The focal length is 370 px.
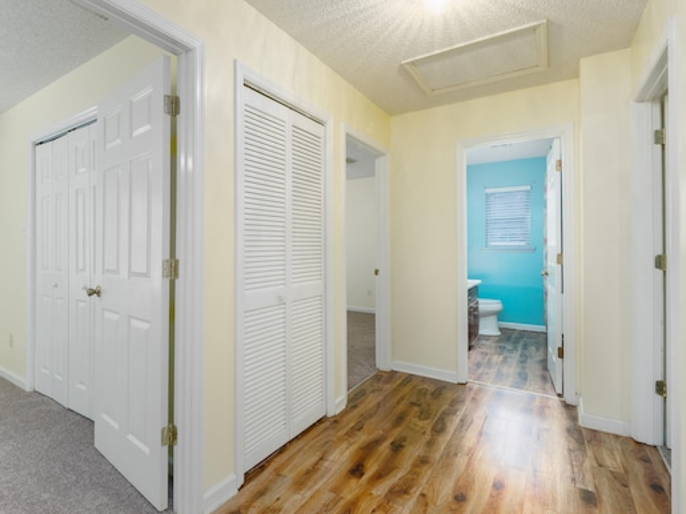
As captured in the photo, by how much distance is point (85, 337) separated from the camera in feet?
8.30

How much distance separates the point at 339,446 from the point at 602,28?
2.94 meters

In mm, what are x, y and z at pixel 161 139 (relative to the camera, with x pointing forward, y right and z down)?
(1614, -836, -544)

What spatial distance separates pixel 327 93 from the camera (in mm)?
2602

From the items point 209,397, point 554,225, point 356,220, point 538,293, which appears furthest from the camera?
point 356,220

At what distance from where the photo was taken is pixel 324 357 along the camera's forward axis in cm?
265

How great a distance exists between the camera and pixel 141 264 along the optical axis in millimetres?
1707

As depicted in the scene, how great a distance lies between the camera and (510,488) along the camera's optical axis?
77.6 inches

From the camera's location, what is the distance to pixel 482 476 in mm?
2060

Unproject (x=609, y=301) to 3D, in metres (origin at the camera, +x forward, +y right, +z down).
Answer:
(2.60, 1.74, 0.28)

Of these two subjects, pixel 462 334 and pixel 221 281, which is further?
pixel 462 334

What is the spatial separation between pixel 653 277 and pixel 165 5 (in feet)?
9.85

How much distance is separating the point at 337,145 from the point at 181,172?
4.69 feet

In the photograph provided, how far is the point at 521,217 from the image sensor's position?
5371 millimetres

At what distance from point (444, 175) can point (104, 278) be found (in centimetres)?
279

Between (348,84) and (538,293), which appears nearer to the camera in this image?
(348,84)

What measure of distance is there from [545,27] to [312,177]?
163 centimetres

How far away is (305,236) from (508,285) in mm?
4022

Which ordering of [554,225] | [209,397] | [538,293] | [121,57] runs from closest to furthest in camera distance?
[209,397]
[121,57]
[554,225]
[538,293]

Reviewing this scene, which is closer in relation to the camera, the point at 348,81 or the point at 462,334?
the point at 348,81

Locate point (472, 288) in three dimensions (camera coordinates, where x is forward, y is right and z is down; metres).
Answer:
(4.39, 1.46, 0.34)

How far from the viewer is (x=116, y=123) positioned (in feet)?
6.10

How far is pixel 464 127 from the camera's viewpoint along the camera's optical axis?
3.31 metres
